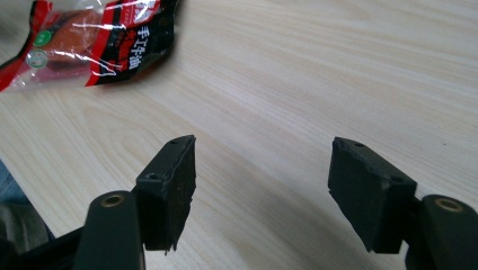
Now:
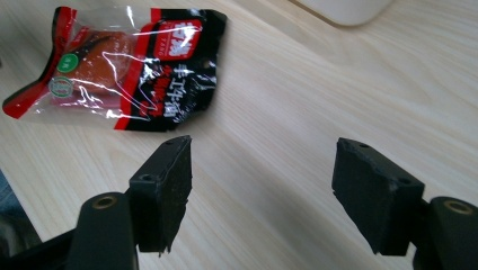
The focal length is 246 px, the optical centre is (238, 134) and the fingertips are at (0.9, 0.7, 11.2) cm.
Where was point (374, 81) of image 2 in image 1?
[317, 10]
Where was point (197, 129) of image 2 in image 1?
[159, 77]
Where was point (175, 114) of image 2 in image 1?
[138, 64]
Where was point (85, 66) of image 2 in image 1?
[57, 39]
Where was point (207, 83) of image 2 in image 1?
[166, 37]
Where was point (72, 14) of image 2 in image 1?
[49, 5]
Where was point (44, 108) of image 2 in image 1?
[23, 81]
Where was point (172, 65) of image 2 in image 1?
[136, 29]
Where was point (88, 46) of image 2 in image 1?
[60, 23]
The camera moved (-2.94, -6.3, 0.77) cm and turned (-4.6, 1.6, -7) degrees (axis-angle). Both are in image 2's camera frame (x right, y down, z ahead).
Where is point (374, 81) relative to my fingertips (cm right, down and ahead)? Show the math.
Same point in image 1: (317, 10)
Lens distortion: small
With the camera's turn undone = (317, 10) rotated by (4.6, -1.6, 7) degrees = (329, -4)
Parallax in y = -4 − 81 = -85 px
Pixels from centre = -4 − 134 = -138 px
Depth = (focal length × move down − pixels from centre × move ahead) / parallax = (246 × (-6.3) − (-138) × 0.77) / (-85) = (-1549.8 − (-106.26)) / (-85) = -1443.54 / (-85) = 17.0 cm
Right of the camera = (x − centre x) × depth / focal length = (374 − 238) × 17.0 / 246 = 9.4 cm
Down from the camera = (y − centre y) × depth / focal length = (81 − 134) × 17.0 / 246 = -3.7 cm
Offset = (right, down, depth) − fingertips = (9.4, -3.7, 17.0) − (0.9, 0.7, 11.2) = (8.5, -4.4, 5.8) cm
Would closing now pinch that exact spot? no
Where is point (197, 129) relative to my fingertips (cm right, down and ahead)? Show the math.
Same point in image 1: (159, 77)
Lens distortion: small
With the camera's turn undone = (159, 77) rotated by (4.6, -1.6, 7) degrees = (158, 45)
Parallax in y = 45 − 129 = -84 px
Pixels from centre = 45 − 134 = -89 px
Depth = (focal length × move down − pixels from centre × move ahead) / parallax = (246 × (-6.3) − (-89) × 0.77) / (-84) = (-1549.8 − (-68.53)) / (-84) = -1481.27 / (-84) = 17.6 cm
Right of the camera = (x − centre x) × depth / focal length = (197 − 238) × 17.6 / 246 = -2.9 cm
Down from the camera = (y − centre y) × depth / focal length = (129 − 134) × 17.6 / 246 = -0.4 cm
Offset = (right, down, depth) − fingertips = (-2.9, -0.4, 17.6) − (0.9, 0.7, 11.2) = (-3.8, -1.1, 6.4) cm
Would closing now pinch that exact spot? no
